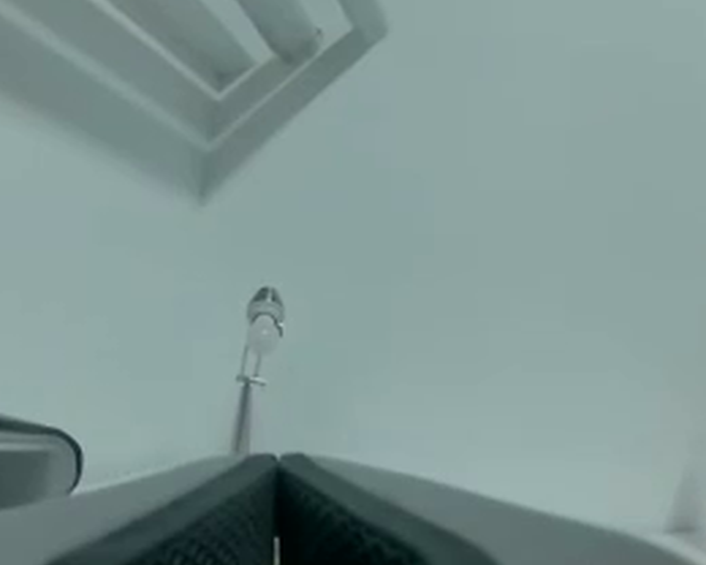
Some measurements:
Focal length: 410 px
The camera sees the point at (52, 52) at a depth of 24in.
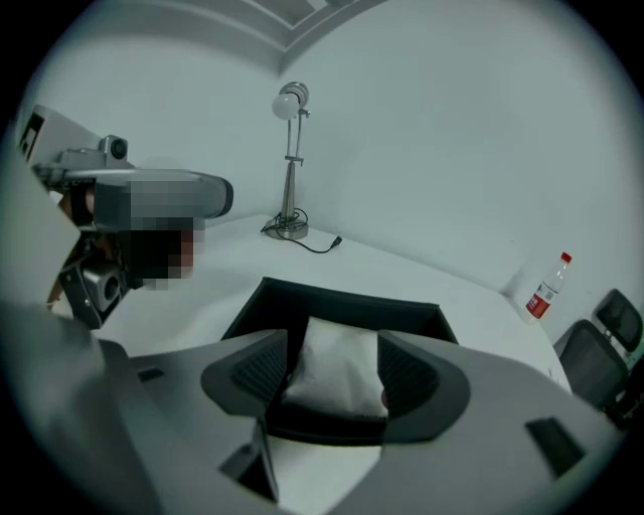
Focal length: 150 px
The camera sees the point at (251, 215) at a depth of 26in.
